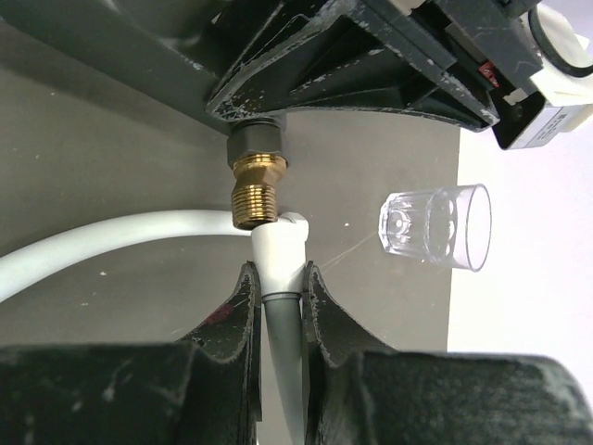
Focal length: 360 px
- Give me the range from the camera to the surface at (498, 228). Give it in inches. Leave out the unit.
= 21.9
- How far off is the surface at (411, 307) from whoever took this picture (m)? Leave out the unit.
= 0.453
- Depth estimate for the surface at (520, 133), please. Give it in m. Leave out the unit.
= 0.177
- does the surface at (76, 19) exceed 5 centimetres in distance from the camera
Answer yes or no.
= yes
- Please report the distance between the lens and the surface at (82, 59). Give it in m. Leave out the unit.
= 0.134
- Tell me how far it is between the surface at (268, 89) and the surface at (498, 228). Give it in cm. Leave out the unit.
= 52.6
